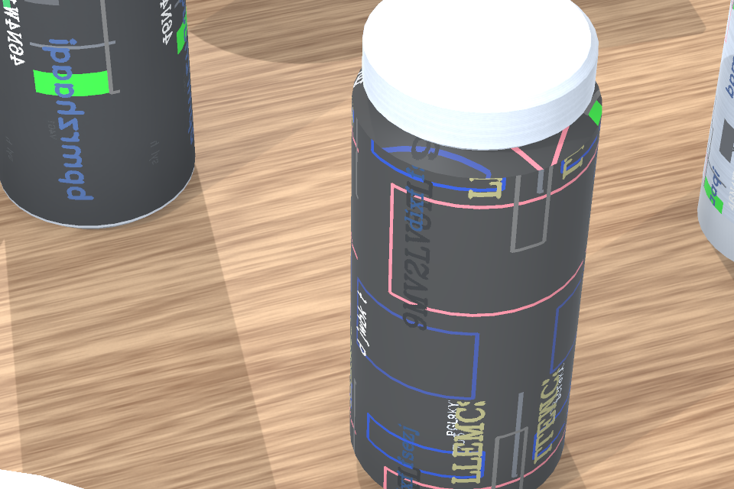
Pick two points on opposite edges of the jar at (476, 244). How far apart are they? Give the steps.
Real span ≈ 6.1 cm
Edge pixels: (351, 243), (587, 245)
Span in pixels = √((587 - 351)² + (245 - 243)²) = 236 px
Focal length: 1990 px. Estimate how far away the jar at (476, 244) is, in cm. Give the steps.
Depth = focal length × real span / span in pixels = 1990 × 6.1 / 236 = 51.4 cm
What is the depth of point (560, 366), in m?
0.54
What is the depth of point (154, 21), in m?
0.61
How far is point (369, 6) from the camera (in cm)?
74.8
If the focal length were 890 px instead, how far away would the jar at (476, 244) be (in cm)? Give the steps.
Depth = focal length × real span / span in pixels = 890 × 6.1 / 236 = 23.0 cm
